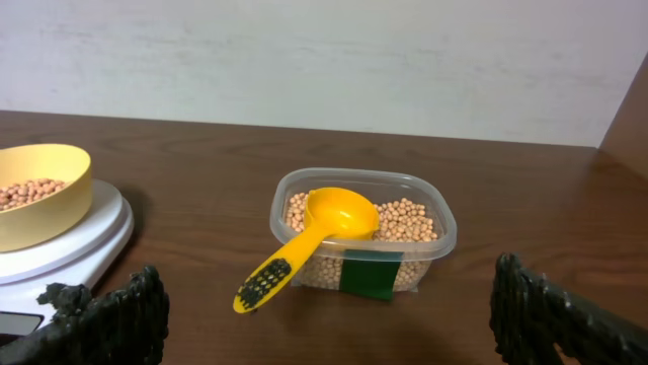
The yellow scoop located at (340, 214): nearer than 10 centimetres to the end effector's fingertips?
No.

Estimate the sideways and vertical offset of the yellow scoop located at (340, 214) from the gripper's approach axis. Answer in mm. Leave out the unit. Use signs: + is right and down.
16, 77

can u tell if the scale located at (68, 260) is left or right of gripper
left

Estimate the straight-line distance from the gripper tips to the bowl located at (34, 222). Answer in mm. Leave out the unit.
273

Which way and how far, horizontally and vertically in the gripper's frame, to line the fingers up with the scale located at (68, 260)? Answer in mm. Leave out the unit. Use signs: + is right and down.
-211, 101

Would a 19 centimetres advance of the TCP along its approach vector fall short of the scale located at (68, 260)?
No.

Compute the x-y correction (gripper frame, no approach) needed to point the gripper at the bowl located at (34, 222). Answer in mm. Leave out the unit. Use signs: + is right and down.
-224, 64

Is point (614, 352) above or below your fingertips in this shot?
Below.

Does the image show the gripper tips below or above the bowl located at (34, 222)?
Below.

